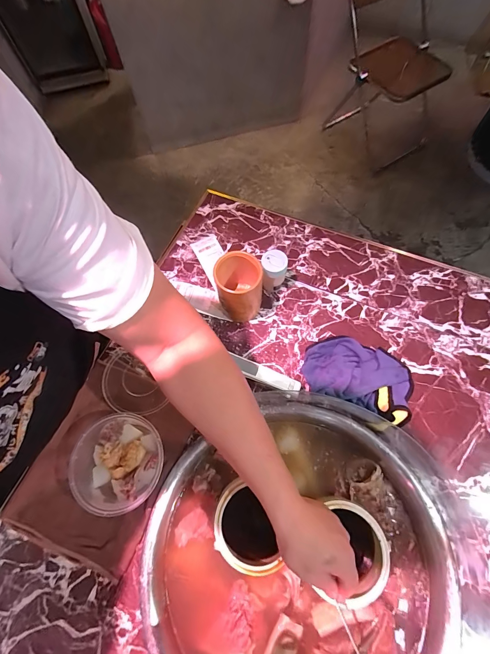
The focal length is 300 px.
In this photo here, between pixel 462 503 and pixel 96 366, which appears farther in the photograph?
pixel 96 366

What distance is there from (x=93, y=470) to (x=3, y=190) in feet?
1.437

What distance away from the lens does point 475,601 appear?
0.415m

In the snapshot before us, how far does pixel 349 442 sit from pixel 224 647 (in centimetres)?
33.7

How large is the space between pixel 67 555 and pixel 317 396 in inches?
17.95

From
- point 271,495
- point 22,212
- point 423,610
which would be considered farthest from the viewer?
point 423,610

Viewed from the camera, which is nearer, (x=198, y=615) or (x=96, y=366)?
(x=198, y=615)

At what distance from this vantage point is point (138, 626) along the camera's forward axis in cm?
42.1

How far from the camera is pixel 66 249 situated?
8.47 inches

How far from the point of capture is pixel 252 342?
575mm

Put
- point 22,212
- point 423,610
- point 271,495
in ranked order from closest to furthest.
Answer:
point 22,212
point 271,495
point 423,610

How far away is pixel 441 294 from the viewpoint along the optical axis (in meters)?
0.604

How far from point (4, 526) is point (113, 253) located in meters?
0.510

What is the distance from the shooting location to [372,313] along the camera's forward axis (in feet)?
1.935

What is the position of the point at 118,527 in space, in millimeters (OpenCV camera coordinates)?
(-195, 308, 466)

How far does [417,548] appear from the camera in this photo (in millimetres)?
457

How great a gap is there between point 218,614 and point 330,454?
281 mm

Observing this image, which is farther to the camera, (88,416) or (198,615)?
(88,416)

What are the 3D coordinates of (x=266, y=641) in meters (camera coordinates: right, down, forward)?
(0.030, 0.439, 0.422)

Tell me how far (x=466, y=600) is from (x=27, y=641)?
0.609 metres

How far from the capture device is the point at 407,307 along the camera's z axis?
0.591 metres

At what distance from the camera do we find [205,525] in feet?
1.585

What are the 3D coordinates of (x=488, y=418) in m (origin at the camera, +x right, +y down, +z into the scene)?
(0.408, 0.154, 0.508)
